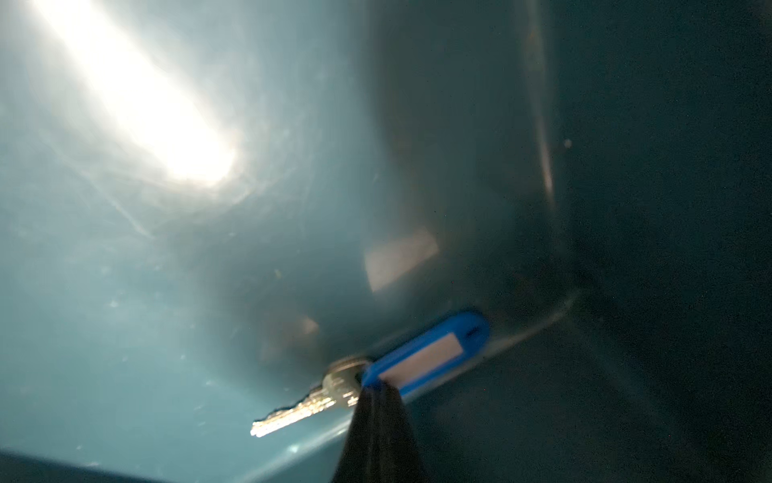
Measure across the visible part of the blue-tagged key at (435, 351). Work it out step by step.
Real size ≈ 4.0 cm
Edge pixels: (386, 381), (486, 322)
Size in pixels = sqrt((486 - 386)^2 + (381 - 322)^2) = 116 px
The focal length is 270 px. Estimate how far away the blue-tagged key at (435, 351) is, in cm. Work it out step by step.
Distance = focal length * real size / size in pixels = 270 * 4.0 / 116 = 9.3 cm
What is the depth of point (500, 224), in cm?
7.7
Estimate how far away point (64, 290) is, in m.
0.059
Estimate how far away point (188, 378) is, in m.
0.082
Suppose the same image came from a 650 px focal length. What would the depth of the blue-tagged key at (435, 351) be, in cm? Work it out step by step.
Distance = focal length * real size / size in pixels = 650 * 4.0 / 116 = 22.4 cm
